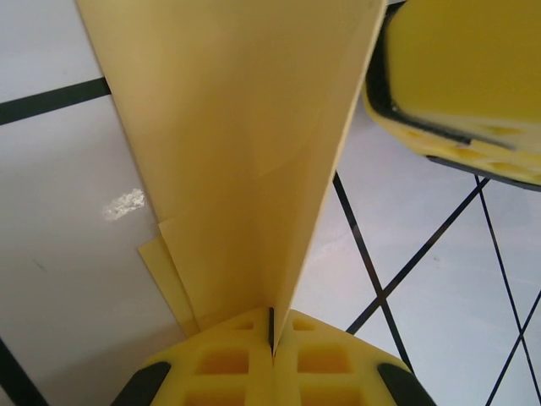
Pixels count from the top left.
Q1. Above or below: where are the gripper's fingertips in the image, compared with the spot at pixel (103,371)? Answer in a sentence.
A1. In the image, the gripper's fingertips are above the spot at pixel (103,371).

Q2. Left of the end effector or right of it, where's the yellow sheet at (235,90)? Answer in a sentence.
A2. With respect to the fingers, the yellow sheet at (235,90) is located on the left.

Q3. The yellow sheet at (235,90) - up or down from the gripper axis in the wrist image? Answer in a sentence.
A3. Seen from the hand camera, aiming at the yellow sheet at (235,90) calls for a shift up.

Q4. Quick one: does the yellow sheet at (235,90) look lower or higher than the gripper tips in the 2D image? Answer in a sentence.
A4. In the 2D image, the yellow sheet at (235,90) appears higher than the gripper tips.

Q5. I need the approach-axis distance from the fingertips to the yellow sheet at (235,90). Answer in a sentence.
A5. Along the gripper's pointing direction, the yellow sheet at (235,90) lies ahead of the fingertips by 30 mm.

